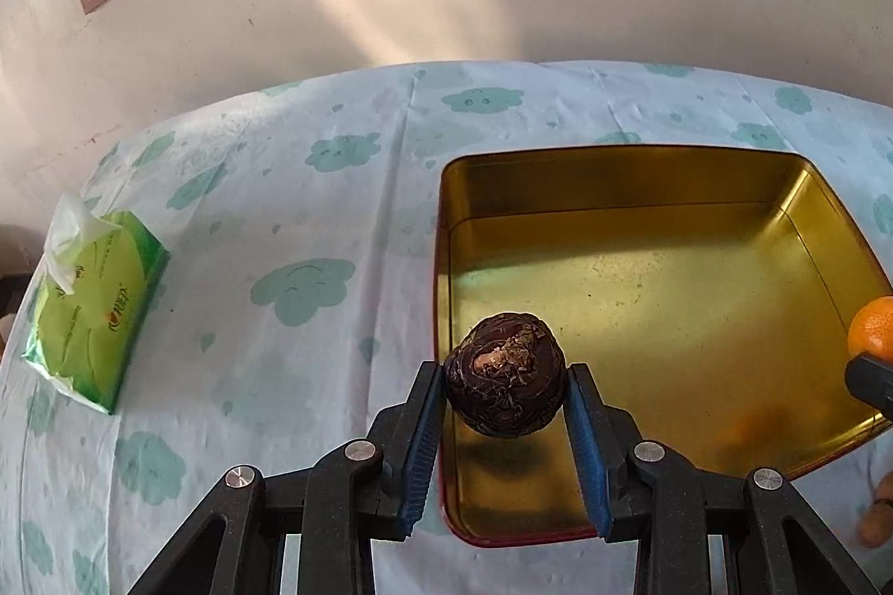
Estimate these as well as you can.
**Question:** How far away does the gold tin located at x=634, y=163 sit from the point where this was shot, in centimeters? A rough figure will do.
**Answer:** 21 centimeters

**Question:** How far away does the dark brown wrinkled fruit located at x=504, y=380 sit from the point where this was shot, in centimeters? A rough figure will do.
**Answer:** 10 centimeters

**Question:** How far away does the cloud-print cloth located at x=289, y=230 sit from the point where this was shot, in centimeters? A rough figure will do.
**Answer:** 25 centimeters

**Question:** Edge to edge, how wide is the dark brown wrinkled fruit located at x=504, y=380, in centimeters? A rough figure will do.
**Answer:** 3 centimeters

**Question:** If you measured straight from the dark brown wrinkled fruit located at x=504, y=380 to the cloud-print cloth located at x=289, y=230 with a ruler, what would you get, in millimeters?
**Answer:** 209 millimeters

